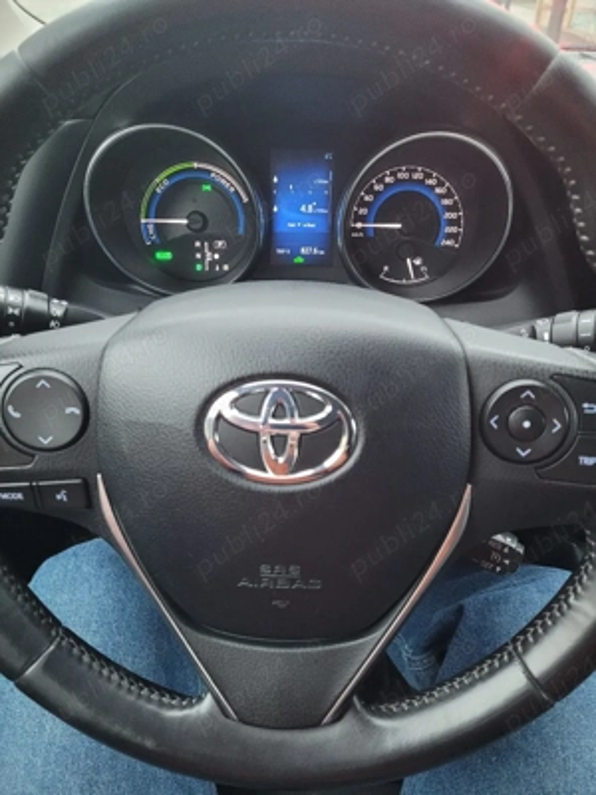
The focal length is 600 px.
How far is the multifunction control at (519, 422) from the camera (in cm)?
27.2
